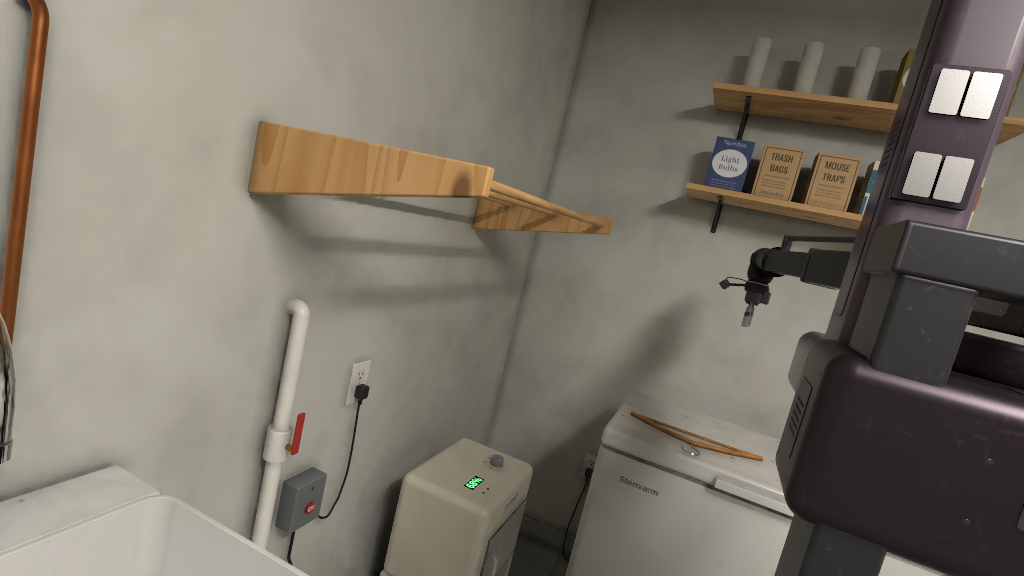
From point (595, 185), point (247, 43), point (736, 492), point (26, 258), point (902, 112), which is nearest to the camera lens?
point (902, 112)

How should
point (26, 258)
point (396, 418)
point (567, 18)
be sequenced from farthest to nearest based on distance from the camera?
point (567, 18), point (396, 418), point (26, 258)

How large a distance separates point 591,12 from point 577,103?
1.240 feet

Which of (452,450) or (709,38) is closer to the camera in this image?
(452,450)

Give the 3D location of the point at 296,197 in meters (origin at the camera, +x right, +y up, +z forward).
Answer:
(-0.429, 0.180, 1.058)

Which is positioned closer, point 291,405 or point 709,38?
point 291,405

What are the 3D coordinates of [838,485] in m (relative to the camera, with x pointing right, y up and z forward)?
(0.301, -0.182, 0.490)

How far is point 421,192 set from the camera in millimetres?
814

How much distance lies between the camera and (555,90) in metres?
2.144

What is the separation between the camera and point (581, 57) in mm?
2270

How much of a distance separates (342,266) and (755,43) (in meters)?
1.632

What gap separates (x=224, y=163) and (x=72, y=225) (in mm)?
244

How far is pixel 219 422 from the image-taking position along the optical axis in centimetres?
103.1

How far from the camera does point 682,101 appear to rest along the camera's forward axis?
83.62 inches

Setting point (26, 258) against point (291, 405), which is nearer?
point (26, 258)

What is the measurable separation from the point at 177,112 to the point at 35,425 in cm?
48.6

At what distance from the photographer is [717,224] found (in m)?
2.087

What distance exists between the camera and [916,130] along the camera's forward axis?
0.551 meters

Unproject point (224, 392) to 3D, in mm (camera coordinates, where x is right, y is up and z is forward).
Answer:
(-553, -201, 1022)

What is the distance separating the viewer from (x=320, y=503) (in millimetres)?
1322

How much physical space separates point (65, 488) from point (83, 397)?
0.130 metres

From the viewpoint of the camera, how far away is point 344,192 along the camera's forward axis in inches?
34.19

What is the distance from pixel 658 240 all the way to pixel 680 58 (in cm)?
72.7
